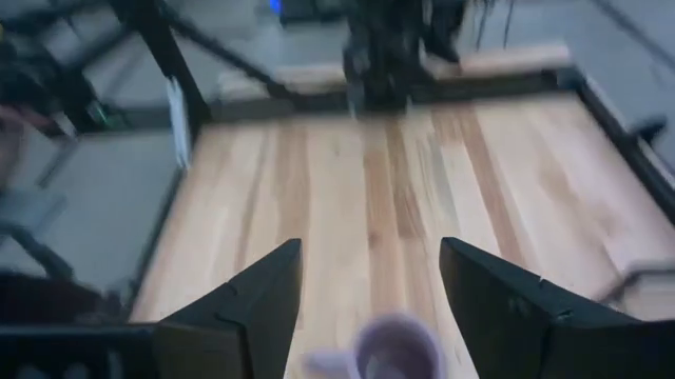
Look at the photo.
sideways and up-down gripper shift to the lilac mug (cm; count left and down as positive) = [-5.0, +22.9]
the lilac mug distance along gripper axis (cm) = 18.2
